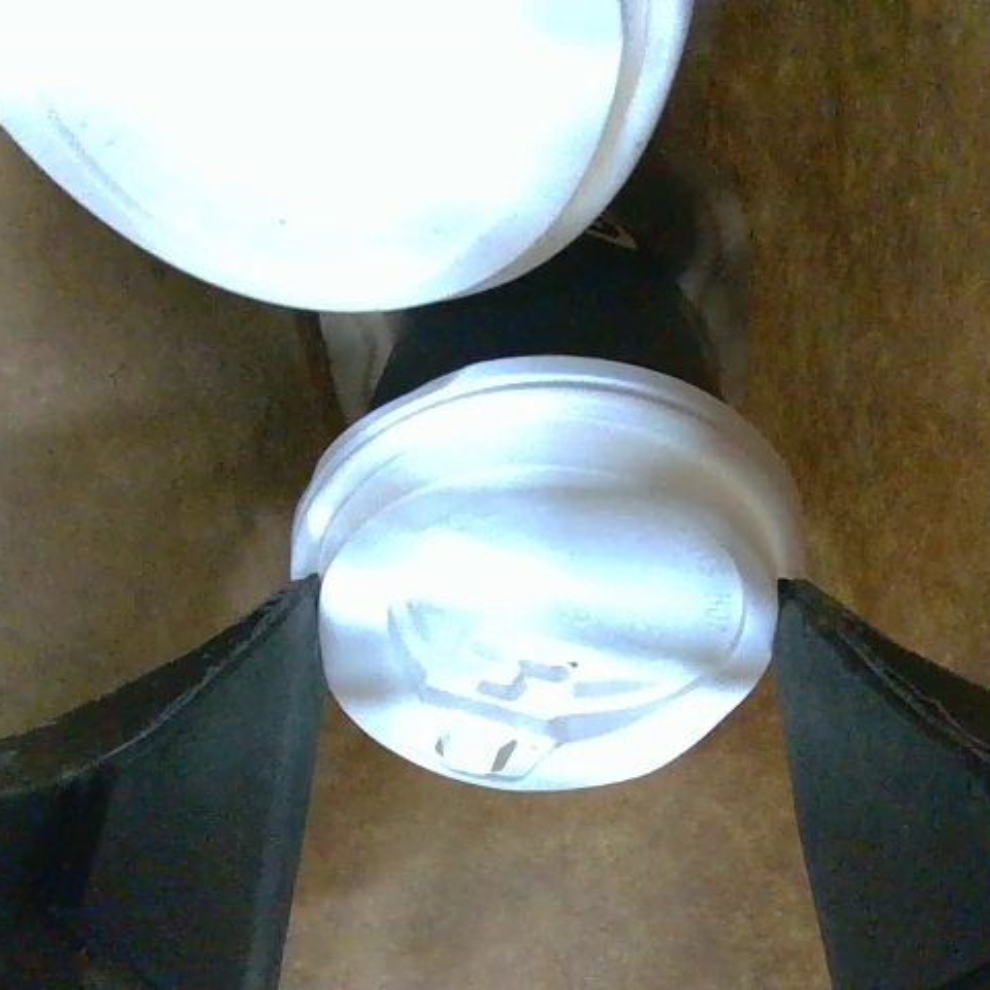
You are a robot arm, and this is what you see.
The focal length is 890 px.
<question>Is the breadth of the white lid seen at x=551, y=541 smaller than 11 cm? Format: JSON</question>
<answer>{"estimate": true}</answer>
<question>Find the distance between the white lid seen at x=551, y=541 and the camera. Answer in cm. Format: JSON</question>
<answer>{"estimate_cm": 13.6}</answer>
